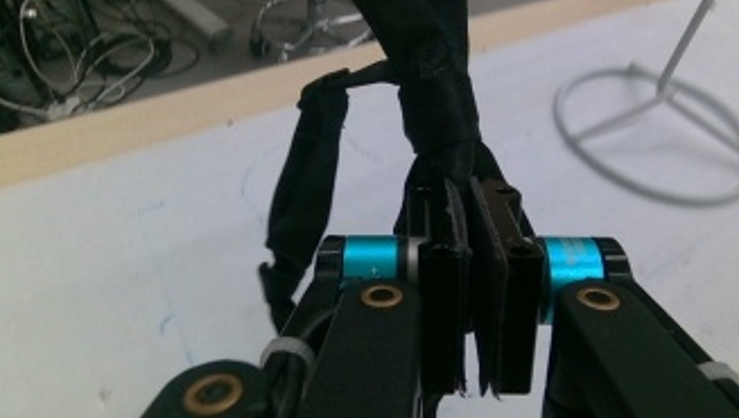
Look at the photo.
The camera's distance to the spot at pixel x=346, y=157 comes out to 0.293 m.
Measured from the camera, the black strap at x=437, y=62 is 0.104 m away.
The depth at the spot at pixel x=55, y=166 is 0.304 m.
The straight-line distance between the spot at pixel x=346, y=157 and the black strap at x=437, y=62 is 0.190 m.
